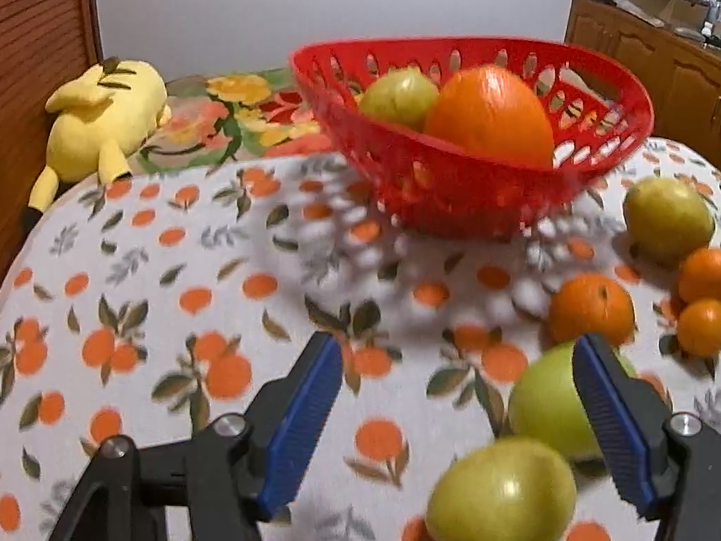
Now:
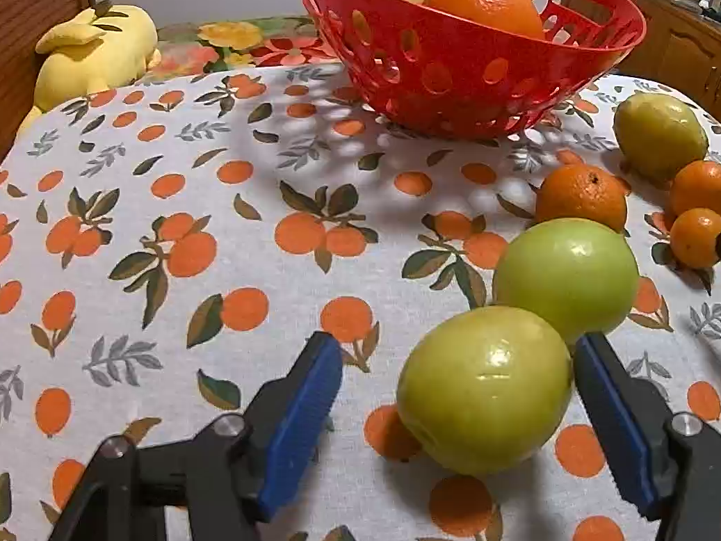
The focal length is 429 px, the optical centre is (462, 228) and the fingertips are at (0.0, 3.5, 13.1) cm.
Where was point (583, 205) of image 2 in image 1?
[593, 321]
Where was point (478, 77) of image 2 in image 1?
[490, 199]
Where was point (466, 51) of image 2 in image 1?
[477, 179]
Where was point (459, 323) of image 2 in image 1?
[479, 461]
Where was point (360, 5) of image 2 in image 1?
[373, 137]
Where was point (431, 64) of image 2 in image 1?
[444, 189]
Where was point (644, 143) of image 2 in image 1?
[653, 232]
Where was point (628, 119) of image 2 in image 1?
[637, 209]
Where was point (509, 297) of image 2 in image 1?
[523, 426]
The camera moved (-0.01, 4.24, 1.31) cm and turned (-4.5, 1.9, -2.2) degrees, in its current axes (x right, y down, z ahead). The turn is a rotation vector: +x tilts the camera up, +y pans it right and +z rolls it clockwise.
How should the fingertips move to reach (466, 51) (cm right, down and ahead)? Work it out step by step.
Same point in image 1: (477, 179)
Lens distortion: too large to triangulate
Depth by eye ≈ 18.3 cm
Right of the camera ≈ 0.2 cm
Down from the camera ≈ -8.1 cm
From the fingertips = (right, down, depth) - fingertips = (0.2, -8.1, 18.3) - (0.0, 3.5, 13.1) = (0.2, -11.6, 5.2) cm
If I closed now, would that point be between the fingertips? no
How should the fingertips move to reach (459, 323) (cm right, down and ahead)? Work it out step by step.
Same point in image 1: (479, 461)
Lens distortion: too large to triangulate
Depth by eye ≈ 12.0 cm
Right of the camera = (x - centre x) · depth / focal length = (459 - 462) · 12.0 / 429 = -0.1 cm
Down from the camera = (y - centre y) · depth / focal length = (323 - 228) · 12.0 / 429 = 2.7 cm
From the fingertips = (right, down, depth) - fingertips = (-0.1, 2.7, 12.0) - (0.0, 3.5, 13.1) = (-0.1, -0.8, -1.1) cm
If I closed now, would that point be between the fingertips? maybe
